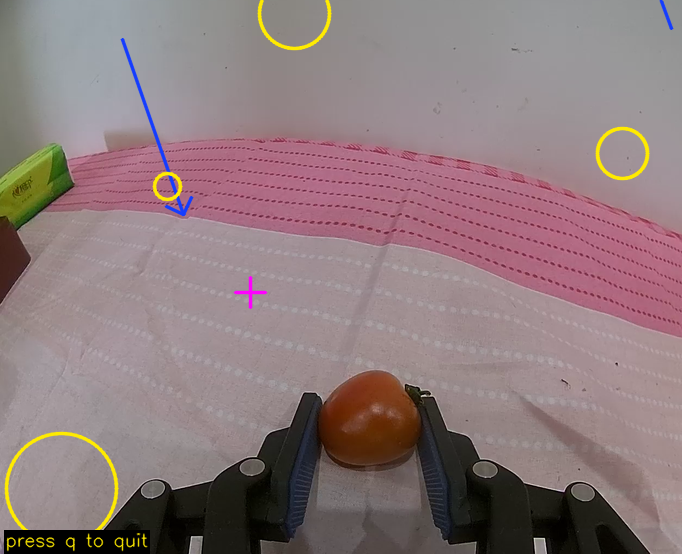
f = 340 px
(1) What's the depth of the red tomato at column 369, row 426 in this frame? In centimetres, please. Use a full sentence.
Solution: Measured from the camera, the red tomato at column 369, row 426 is 9.7 cm away.
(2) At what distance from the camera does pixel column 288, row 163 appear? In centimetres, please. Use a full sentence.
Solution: The depth of pixel column 288, row 163 is 28.3 cm.
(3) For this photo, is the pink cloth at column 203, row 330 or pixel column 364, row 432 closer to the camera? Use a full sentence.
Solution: Measured from the camera, the closer of the pink cloth at column 203, row 330 and pixel column 364, row 432 is pixel column 364, row 432.
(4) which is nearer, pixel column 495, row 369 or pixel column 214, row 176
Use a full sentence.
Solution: Of the two, pixel column 495, row 369 and pixel column 214, row 176, the one nearest the camera is pixel column 495, row 369.
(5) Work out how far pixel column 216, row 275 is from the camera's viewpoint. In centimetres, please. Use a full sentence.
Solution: From the viewpoint of this photo, pixel column 216, row 275 is 18.2 cm away.
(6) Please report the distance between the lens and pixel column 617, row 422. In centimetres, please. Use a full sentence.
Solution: The estimated depth of pixel column 617, row 422 from the camera is 10.7 cm.
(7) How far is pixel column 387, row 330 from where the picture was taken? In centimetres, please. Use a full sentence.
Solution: From where the picture was taken, pixel column 387, row 330 is about 15.1 cm away.
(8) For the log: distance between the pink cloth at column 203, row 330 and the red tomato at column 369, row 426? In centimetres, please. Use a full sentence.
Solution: distance from the pink cloth at column 203, row 330 to the red tomato at column 369, row 426 is roughly 9.8 cm
